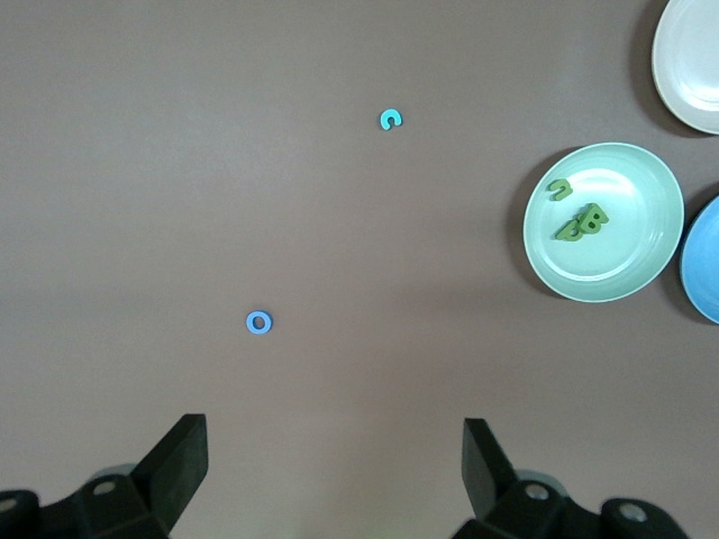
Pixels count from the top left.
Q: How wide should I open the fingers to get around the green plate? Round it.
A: 19 centimetres
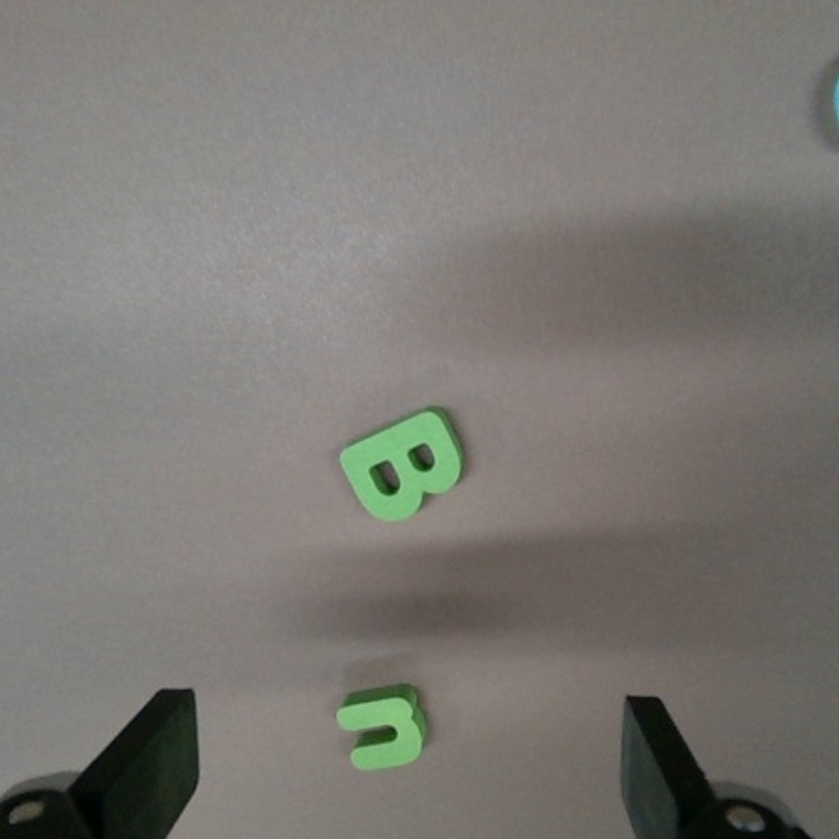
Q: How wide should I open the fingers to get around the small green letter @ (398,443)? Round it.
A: 2 centimetres
